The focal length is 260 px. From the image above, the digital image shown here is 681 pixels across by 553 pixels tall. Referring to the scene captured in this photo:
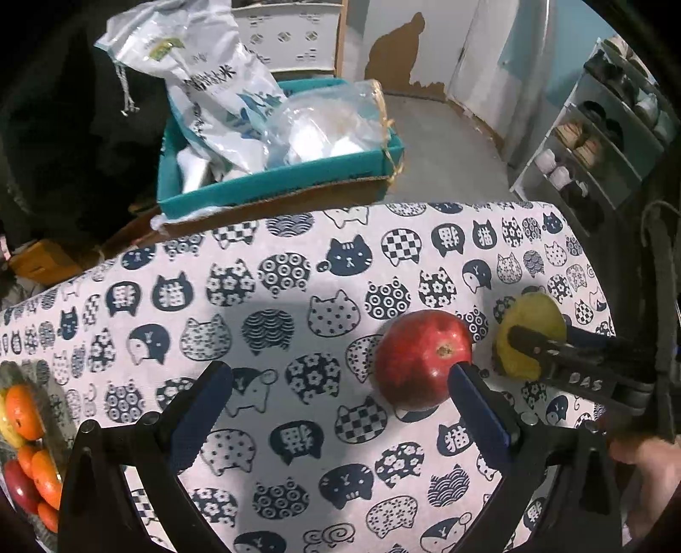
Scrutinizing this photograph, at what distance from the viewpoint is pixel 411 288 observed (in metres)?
0.23

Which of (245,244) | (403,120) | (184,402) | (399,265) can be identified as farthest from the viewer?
(403,120)

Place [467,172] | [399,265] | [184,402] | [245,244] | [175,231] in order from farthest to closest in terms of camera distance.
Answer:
[467,172]
[175,231]
[399,265]
[245,244]
[184,402]

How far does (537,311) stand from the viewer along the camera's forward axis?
0.17 meters

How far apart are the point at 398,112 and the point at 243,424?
143.3 centimetres

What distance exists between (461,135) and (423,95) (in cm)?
44.5

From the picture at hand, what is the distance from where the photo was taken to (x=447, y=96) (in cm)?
125.9

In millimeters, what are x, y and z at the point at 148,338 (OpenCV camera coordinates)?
(-152, 41, 166)

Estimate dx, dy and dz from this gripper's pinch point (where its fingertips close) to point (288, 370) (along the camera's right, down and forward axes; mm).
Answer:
(-37, 28, 56)

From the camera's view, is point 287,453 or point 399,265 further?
point 399,265

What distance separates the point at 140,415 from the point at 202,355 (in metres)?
0.07

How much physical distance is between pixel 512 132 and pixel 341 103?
1.17 meters

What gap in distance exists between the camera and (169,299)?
182 mm

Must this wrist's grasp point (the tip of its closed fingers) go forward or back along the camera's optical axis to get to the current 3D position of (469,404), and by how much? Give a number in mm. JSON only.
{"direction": "back", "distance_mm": 43}

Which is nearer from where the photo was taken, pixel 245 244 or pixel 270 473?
pixel 270 473

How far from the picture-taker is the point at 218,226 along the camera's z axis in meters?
0.33

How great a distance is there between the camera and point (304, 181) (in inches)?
12.69

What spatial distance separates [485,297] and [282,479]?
24.5cm

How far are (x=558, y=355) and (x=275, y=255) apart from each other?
21.6 cm

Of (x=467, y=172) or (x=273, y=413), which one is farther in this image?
(x=467, y=172)

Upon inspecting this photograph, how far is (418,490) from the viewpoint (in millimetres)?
154

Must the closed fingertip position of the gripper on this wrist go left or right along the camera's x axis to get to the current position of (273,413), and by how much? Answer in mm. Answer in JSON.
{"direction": "left", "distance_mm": 47}

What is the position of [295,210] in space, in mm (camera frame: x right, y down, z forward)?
(-62, -109, 360)

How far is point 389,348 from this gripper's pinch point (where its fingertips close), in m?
0.05

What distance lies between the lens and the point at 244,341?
188mm

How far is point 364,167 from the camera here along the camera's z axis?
1.106 feet

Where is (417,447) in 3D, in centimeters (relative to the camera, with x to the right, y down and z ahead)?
(6.3, 12.7, 17.3)
